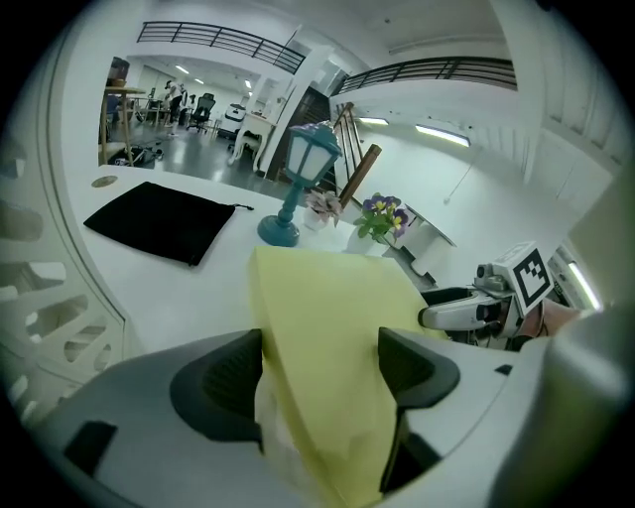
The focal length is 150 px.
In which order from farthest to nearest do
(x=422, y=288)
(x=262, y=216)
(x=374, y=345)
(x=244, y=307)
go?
(x=422, y=288), (x=262, y=216), (x=244, y=307), (x=374, y=345)

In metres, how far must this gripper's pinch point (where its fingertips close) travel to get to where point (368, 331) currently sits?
0.033

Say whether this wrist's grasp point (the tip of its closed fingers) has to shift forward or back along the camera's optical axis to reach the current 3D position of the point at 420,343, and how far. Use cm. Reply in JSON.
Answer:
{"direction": "back", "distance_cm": 3.7}

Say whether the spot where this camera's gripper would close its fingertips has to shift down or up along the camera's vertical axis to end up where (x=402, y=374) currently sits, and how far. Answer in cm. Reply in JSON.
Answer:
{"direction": "down", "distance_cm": 2.0}

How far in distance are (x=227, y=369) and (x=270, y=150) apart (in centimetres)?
233.6

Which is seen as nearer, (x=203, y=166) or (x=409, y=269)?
(x=203, y=166)

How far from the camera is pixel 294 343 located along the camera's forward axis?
0.091 metres

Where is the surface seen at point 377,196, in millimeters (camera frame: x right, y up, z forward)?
(117, 121, 283)

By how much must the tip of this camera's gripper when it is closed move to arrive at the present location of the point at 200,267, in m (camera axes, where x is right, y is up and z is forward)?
(-0.147, 0.040, 0.038)

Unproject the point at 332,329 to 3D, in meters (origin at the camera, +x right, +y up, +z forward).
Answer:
(0.009, -0.054, 0.104)

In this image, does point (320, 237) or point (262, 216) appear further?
point (320, 237)

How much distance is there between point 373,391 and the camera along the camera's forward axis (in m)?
0.084

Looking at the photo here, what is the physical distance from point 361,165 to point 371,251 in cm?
257.8

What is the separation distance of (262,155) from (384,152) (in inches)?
127.97

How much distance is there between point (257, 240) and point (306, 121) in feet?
14.201

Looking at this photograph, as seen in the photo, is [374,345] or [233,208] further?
[233,208]

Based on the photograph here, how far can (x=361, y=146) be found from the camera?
4.050 meters

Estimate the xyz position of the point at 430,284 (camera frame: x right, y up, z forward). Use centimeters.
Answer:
(189.9, -48.4, 223.4)

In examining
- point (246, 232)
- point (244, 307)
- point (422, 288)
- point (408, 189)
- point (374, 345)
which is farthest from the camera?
point (408, 189)

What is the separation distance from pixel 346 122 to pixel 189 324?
4433 mm

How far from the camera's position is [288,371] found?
3.01 inches

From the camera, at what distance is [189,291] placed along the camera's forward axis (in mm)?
124

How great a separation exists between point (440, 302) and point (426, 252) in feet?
7.944

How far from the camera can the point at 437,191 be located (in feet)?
7.676

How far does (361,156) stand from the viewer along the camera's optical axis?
242.7 centimetres

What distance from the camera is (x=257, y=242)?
8.79 inches

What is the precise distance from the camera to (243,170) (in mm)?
1891
